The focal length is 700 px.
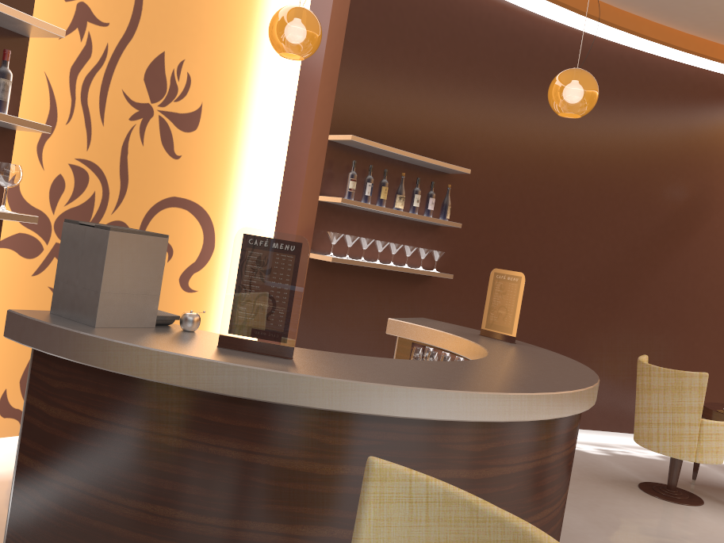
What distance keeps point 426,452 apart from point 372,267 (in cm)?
299

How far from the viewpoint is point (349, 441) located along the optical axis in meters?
2.21

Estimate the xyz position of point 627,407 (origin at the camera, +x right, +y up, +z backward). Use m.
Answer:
(2.65, -1.35, -6.97)

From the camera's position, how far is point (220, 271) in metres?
5.49

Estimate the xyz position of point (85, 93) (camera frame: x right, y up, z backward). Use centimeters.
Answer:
(-174, 112, -444)

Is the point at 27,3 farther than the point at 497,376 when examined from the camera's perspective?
Yes

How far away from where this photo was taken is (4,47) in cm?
328

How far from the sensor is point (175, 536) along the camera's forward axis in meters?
2.21

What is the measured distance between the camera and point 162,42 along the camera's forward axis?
4.81 m

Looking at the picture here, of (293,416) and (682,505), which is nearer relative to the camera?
(293,416)

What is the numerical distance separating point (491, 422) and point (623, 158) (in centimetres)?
505

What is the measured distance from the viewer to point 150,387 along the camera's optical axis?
222cm

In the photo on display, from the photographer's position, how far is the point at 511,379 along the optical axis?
269cm

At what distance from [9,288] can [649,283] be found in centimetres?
564

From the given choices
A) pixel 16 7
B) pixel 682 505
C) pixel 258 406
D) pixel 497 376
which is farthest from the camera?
pixel 682 505

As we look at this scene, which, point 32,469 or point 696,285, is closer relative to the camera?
point 32,469

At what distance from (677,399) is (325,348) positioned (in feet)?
8.59

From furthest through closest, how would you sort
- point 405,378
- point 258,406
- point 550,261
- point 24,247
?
point 550,261 → point 24,247 → point 405,378 → point 258,406

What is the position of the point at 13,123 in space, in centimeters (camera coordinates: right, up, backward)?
(-153, 65, -310)

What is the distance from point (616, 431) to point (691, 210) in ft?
7.66

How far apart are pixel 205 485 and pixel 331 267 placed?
319 cm

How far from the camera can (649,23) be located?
6.44 metres

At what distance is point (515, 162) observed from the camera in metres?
6.26
